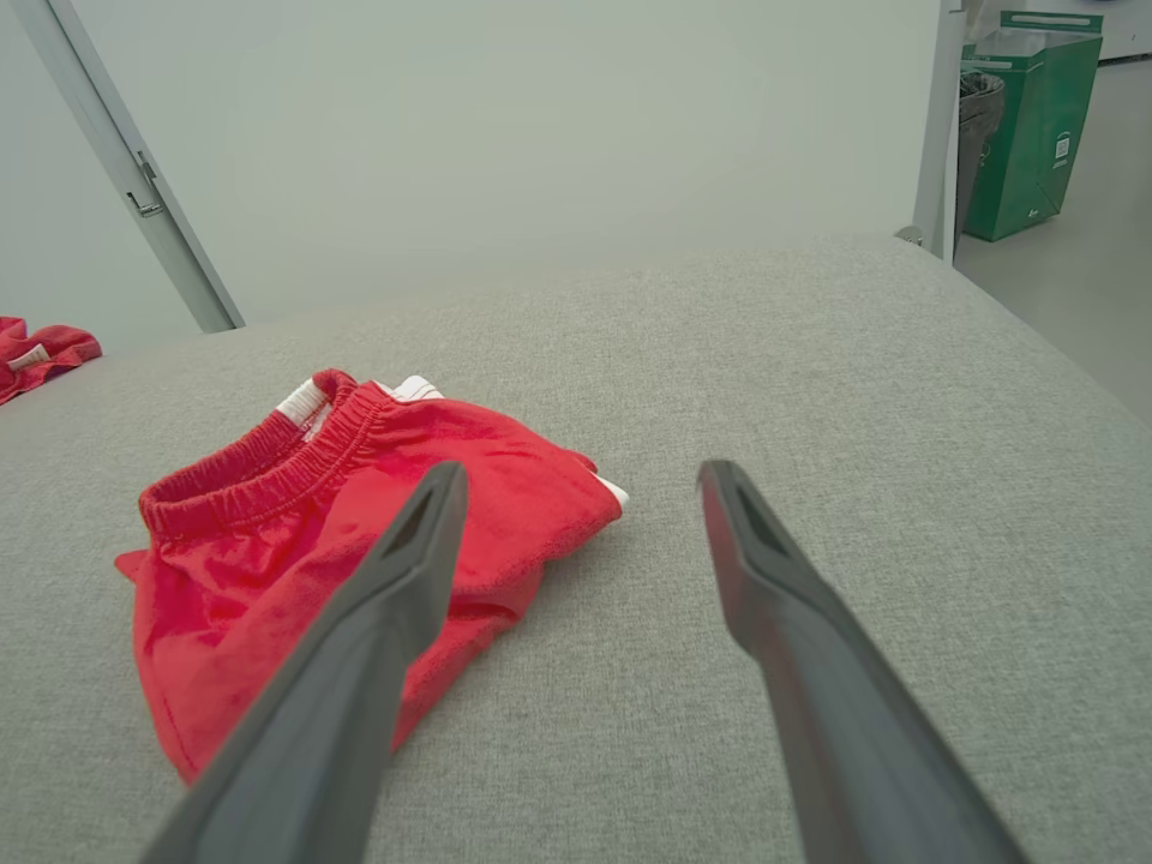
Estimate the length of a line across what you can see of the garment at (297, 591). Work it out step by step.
Physical span ≈ 14.9 cm
Opposite edges: (158, 736), (476, 406)
Span in pixels = √((476 - 158)² + (736 - 406)²) = 458 px
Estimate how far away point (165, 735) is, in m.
0.17
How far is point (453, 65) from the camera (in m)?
0.65
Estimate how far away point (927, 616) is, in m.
0.20
